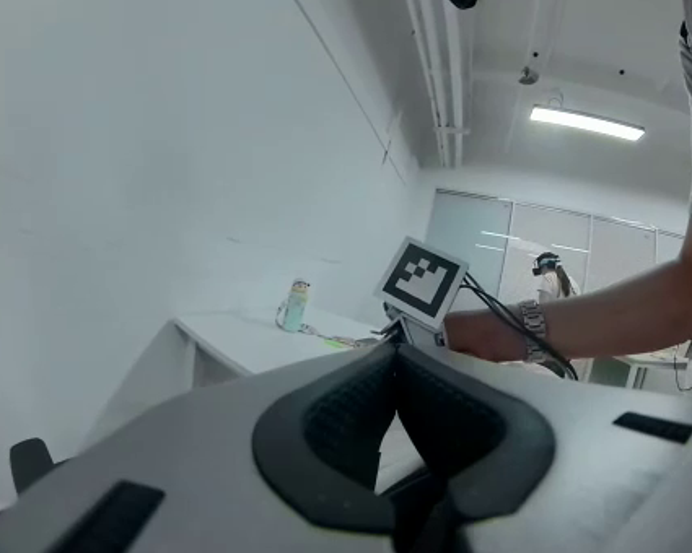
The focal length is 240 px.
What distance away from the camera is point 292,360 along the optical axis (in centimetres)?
81.8

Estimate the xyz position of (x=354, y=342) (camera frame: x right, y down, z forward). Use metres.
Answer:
(0.032, 0.298, 1.117)

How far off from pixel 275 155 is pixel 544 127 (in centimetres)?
375.2

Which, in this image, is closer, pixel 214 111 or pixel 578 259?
pixel 214 111

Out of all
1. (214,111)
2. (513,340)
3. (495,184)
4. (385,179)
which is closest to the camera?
(513,340)

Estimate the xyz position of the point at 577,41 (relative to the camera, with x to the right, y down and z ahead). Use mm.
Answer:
(2305, -2356, 1065)

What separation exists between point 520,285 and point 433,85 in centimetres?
257.3

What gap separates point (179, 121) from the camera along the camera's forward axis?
2.070 feet

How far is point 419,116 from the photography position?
8.681ft

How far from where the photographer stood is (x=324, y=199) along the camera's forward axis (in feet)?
4.773

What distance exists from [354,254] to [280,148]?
1086 millimetres

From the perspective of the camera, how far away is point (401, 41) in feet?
5.474

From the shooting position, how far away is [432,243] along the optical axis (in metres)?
3.172

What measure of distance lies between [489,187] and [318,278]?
2753mm

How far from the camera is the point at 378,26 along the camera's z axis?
1302 millimetres

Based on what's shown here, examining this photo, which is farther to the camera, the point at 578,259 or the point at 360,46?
the point at 578,259

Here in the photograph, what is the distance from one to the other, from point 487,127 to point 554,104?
1.246m

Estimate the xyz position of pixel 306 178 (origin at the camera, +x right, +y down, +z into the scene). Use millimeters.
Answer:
(-223, -520, 1255)

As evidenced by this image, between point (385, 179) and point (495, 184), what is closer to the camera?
point (385, 179)

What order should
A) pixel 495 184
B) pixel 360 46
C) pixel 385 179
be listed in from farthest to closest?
pixel 495 184 → pixel 385 179 → pixel 360 46

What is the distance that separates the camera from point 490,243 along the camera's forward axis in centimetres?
282.9

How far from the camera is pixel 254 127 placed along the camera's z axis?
87.8 cm

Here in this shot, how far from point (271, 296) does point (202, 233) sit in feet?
1.672
